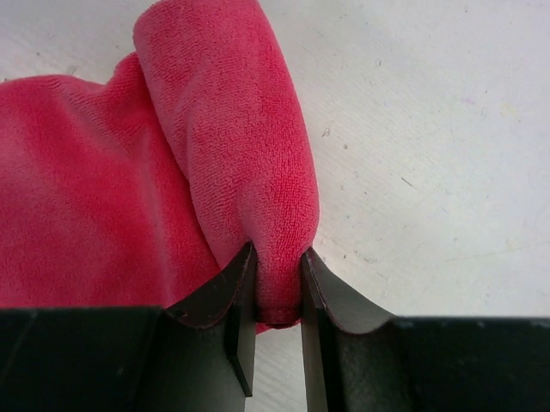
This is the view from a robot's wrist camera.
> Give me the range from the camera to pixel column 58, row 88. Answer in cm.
15.9 centimeters.
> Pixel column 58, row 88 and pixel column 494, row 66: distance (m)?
0.289 meters.
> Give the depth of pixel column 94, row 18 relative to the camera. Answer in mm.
182 millimeters.
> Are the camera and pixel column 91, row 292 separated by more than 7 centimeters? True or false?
True.
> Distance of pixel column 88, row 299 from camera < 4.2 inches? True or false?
False.
